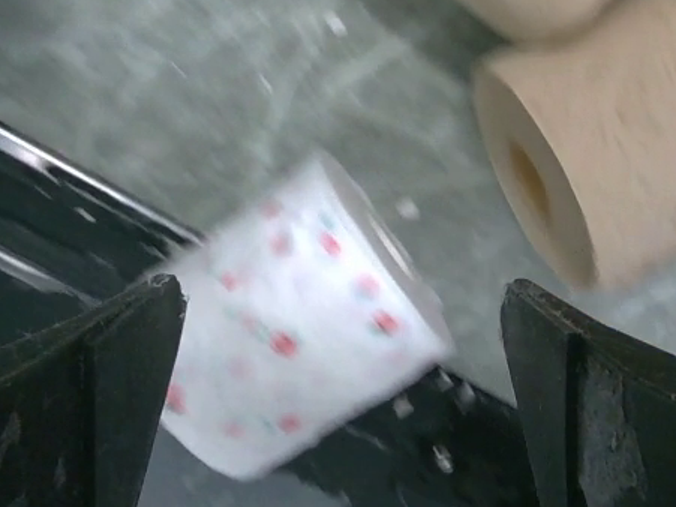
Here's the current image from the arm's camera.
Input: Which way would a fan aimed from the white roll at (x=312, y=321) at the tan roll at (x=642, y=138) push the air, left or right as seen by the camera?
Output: right
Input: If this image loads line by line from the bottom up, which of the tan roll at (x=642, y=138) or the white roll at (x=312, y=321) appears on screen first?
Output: the white roll
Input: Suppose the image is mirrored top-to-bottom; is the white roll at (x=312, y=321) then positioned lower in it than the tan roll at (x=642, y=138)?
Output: no
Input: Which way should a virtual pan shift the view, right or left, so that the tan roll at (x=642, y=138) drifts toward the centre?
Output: right
